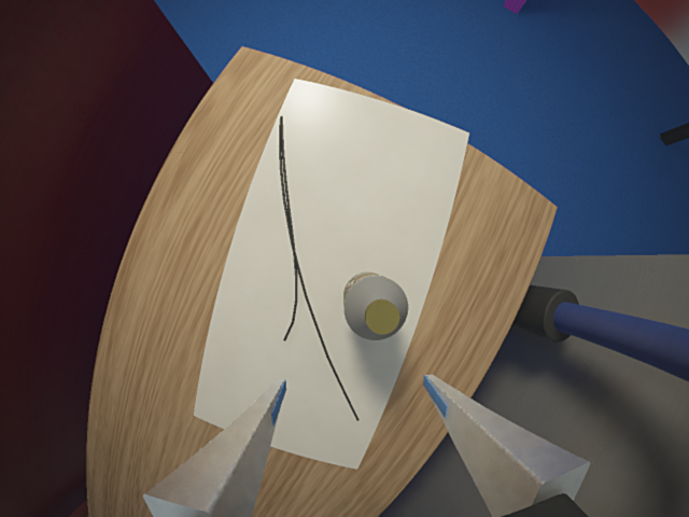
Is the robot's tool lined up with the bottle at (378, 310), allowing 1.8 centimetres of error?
No.

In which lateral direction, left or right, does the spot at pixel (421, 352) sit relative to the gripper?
Right.

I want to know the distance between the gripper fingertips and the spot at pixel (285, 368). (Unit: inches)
Approx. 10.9 inches.

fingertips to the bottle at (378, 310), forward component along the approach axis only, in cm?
Approx. 9.4 centimetres.

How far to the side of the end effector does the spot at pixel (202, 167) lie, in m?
Left 0.218 metres.

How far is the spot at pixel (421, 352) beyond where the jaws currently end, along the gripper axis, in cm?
Approx. 24.5 centimetres.

